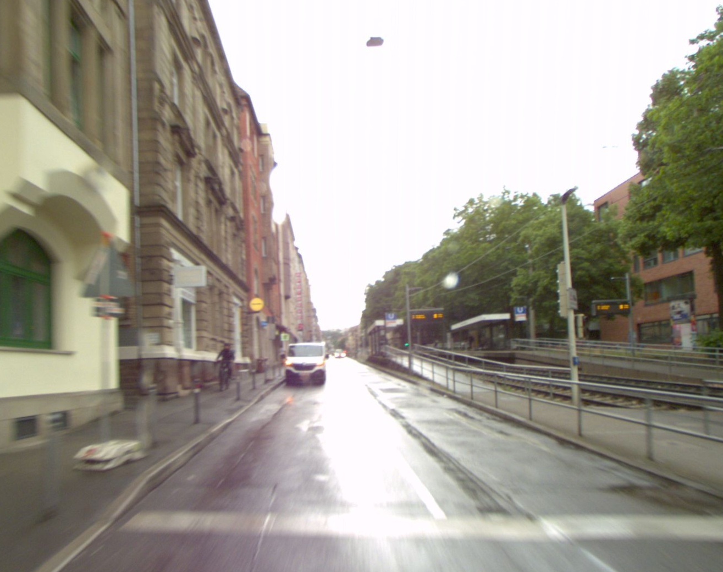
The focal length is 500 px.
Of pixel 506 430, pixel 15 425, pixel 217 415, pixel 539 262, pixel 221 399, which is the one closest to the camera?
pixel 15 425

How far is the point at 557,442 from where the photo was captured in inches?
351

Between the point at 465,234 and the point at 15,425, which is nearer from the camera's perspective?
the point at 15,425

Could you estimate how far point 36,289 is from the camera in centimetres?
826

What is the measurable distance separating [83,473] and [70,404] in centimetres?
356

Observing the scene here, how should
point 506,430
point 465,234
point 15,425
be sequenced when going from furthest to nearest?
point 465,234
point 506,430
point 15,425

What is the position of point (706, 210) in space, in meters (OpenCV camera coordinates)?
(12.97, -2.66, 21.38)

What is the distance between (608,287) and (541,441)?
36.4m

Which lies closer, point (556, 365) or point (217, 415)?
point (217, 415)

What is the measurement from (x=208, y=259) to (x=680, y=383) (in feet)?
61.1

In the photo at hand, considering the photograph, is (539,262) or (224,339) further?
(539,262)

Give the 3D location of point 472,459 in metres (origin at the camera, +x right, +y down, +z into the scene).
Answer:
(1.68, 2.72, 7.75)

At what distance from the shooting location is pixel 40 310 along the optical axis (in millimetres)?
8586

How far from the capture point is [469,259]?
53532mm

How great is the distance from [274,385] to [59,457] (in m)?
14.3

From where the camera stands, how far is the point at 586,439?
836cm

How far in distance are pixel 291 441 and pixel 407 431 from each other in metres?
2.78

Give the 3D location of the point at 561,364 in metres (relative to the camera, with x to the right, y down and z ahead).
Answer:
(11.20, 4.65, 29.75)

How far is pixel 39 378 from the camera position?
24.8ft

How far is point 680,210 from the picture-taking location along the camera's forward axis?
24855mm

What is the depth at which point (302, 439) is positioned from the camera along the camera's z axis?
8.95m

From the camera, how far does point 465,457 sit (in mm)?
7869

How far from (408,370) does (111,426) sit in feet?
66.0
